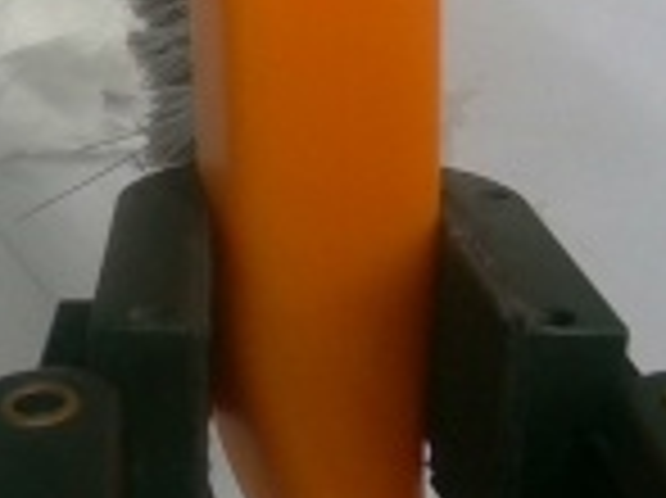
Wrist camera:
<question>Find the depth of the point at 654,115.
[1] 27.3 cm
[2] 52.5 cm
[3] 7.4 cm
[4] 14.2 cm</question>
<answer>1</answer>
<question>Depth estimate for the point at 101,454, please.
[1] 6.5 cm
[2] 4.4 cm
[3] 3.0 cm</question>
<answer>1</answer>
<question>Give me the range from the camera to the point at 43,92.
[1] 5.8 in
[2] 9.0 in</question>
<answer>2</answer>
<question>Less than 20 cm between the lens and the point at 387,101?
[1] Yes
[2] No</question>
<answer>1</answer>
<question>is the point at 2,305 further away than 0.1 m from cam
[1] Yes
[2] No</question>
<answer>1</answer>
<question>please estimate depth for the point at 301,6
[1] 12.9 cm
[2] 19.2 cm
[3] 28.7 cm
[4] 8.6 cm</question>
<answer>4</answer>
